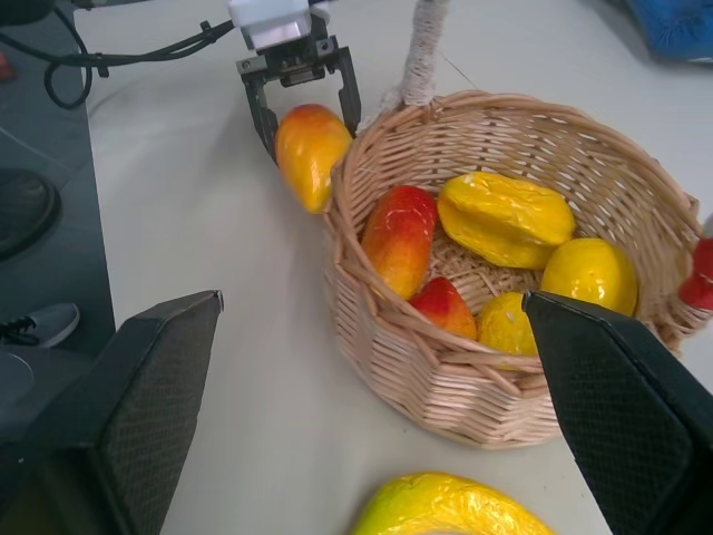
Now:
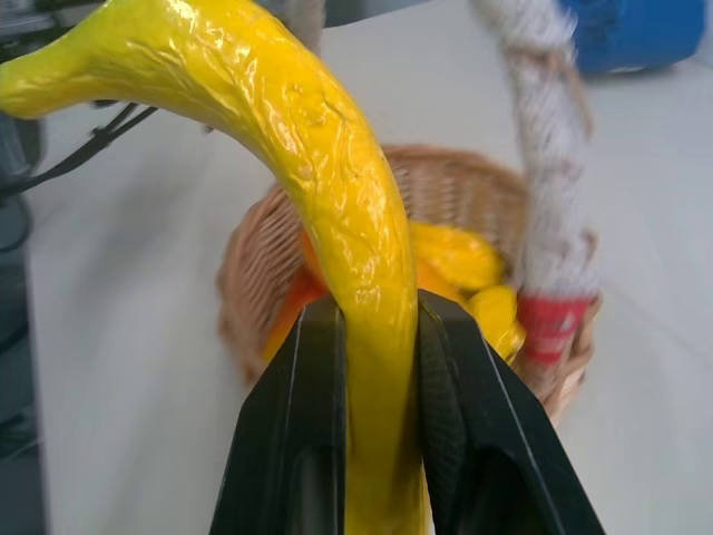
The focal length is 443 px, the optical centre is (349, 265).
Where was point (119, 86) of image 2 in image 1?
moved
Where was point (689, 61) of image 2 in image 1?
out of view
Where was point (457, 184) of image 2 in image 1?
[539, 137]
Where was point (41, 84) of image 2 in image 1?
out of view
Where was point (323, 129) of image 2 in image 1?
moved
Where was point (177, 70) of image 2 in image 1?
moved
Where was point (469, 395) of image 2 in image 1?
on the gripper
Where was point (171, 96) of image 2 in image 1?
moved
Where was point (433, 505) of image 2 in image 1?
on the gripper
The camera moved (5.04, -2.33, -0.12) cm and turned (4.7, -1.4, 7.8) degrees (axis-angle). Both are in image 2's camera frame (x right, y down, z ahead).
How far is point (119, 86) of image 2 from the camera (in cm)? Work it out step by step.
In image 1: it moved, so can't triangulate
Estimated depth: about 9.3 cm
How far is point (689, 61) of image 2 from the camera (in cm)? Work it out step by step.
In image 1: out of view, so can't triangulate
Estimated depth: about 51.4 cm
